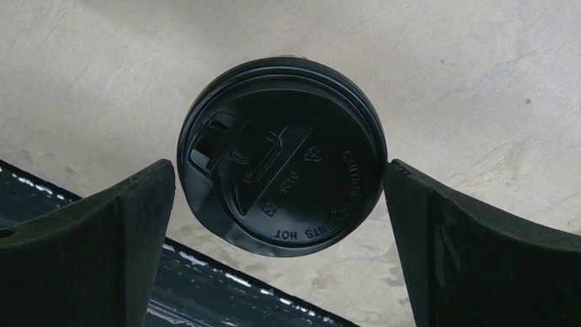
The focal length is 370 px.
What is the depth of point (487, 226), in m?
0.08
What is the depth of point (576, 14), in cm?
23.1
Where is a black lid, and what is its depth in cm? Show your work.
Position in the image: (282, 161)
Edges: (177, 156), (386, 156)
Span in pixels = 386 - 177 = 209 px
Real span: about 8.4 cm
Depth = focal length * real span / span in pixels = 370 * 8.4 / 209 = 14.9 cm
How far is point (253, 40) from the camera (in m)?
0.25
